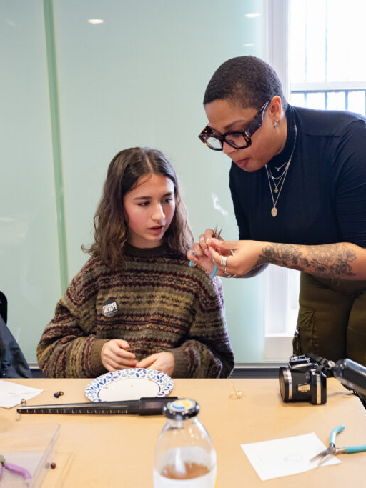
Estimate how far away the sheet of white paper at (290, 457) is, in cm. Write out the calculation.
Edges: (256, 473), (340, 460)
Actual span ≈ 16.5 cm
Span in the image = √((340 − 256)² + (473 − 460)²) = 85 px
Focal length ≈ 480 px
Distance = focal length × actual span ÷ span in the image = 480 × 16.5 ÷ 85 = 93.2 cm
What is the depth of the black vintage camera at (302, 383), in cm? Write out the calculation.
Edges: (302, 355), (302, 402)
Actual span ≈ 11.0 cm
Span in the image = 402 − 355 = 47 px
Distance = focal length × actual span ÷ span in the image = 480 × 11.0 ÷ 47 = 112.3 cm
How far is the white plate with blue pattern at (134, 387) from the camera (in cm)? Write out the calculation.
Edges: (85, 388), (173, 381)
Actual span ≈ 22.3 cm
Span in the image = √((173 − 85)² + (388 − 381)²) = 88 px
Distance = focal length × actual span ÷ span in the image = 480 × 22.3 ÷ 88 = 121.6 cm
